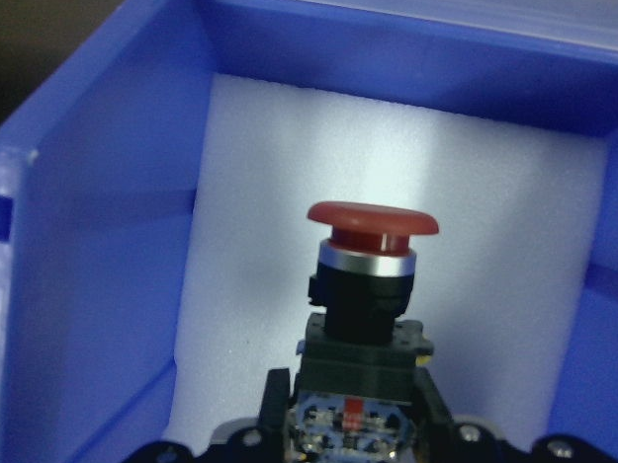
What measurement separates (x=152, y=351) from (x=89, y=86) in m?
0.115

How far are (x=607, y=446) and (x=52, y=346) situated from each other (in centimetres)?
18.6

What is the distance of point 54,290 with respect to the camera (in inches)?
4.64

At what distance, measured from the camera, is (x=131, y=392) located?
0.580 ft

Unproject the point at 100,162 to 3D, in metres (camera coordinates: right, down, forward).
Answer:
(-0.058, -0.019, 0.128)

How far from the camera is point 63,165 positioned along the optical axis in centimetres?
11.3

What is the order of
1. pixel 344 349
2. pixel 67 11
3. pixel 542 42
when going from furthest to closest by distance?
pixel 67 11, pixel 542 42, pixel 344 349

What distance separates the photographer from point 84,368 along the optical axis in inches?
5.49

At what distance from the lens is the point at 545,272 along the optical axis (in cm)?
19.7

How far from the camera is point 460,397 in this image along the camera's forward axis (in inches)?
8.14

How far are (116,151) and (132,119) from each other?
12 millimetres

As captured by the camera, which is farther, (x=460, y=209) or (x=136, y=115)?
(x=460, y=209)

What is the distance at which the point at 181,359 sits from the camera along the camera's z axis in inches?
8.55

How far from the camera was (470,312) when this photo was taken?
7.97 inches

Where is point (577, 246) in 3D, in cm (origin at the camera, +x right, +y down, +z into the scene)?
(11.5, 0.6, 19.5)

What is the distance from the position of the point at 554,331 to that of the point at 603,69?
108 millimetres

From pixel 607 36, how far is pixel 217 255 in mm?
173

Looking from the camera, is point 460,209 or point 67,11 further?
point 67,11

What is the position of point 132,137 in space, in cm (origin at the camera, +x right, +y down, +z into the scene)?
(-5.5, -2.9, 14.3)

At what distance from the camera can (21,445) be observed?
0.380ft

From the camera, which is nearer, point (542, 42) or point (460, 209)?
point (542, 42)

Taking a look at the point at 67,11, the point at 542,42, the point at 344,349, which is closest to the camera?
the point at 344,349

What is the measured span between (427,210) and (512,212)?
0.118ft
